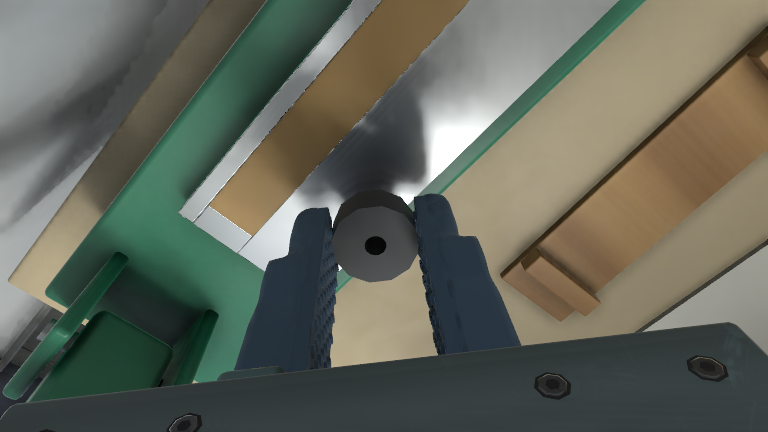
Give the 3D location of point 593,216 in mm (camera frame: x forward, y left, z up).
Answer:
(264, -109, 0)

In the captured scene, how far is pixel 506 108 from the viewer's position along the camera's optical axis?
167 mm

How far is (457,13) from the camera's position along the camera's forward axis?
0.15m

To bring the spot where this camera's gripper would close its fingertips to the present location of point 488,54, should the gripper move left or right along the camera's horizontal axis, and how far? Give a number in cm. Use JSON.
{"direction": "right", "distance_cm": 3.6}

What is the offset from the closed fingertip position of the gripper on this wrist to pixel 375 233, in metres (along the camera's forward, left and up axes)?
(-0.011, 0.000, -0.001)

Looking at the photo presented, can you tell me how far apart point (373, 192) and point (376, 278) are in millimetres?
27

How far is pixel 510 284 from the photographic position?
28.1 cm

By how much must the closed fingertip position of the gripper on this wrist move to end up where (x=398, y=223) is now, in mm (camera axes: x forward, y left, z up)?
(-12, -7, 2)

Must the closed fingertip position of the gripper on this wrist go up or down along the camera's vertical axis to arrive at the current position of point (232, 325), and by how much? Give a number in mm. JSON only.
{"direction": "down", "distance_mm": 43}

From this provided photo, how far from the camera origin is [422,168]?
0.576ft

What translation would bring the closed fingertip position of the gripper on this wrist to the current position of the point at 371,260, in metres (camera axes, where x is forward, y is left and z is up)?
(-0.007, 0.001, -0.010)

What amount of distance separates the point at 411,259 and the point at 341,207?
0.03 meters

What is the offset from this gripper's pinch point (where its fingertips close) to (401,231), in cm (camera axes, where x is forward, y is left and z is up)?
(-1.1, -0.8, -0.1)

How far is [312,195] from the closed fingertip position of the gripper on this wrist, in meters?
0.03

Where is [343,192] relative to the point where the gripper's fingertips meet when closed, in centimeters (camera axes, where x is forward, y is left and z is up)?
(1.5, 1.1, 1.2)

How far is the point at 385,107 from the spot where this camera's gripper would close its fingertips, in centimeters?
4.0

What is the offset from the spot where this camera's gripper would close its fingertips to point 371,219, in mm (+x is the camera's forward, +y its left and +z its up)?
(-13, 1, 3)

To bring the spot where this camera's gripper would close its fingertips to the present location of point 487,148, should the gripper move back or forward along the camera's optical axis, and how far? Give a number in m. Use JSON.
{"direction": "forward", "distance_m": 0.020}

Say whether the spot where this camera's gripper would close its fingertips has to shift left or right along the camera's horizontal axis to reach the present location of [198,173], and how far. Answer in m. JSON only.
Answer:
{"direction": "left", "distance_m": 0.064}

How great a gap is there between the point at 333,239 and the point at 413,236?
0.02m
